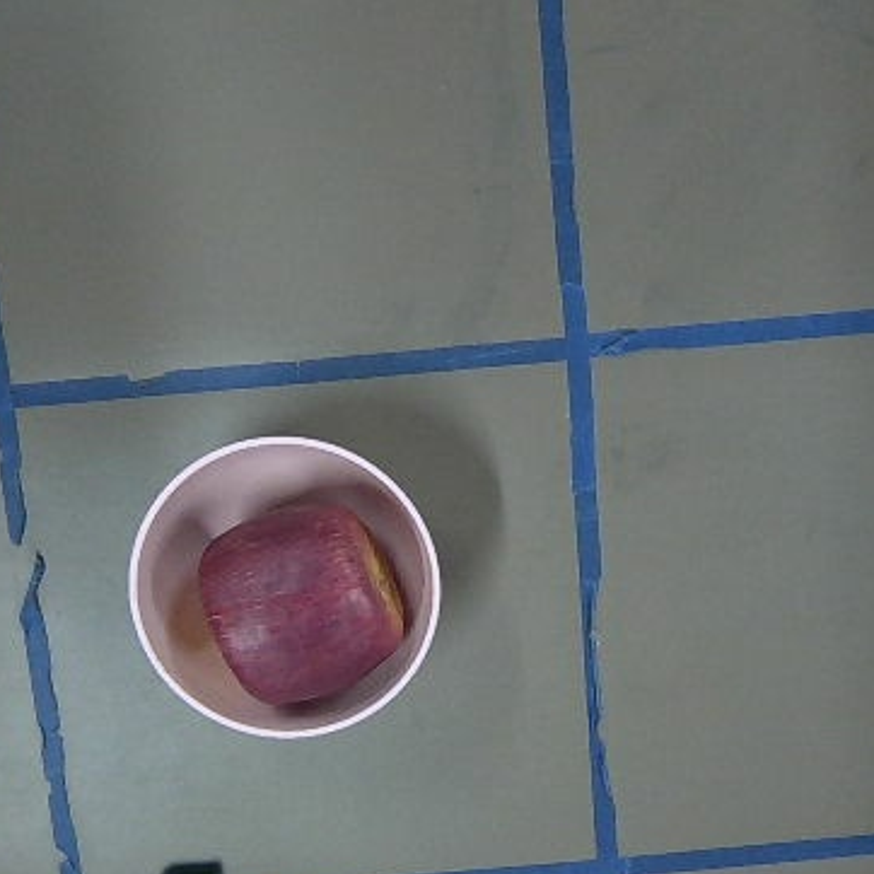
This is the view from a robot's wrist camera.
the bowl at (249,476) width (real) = 0.12 m
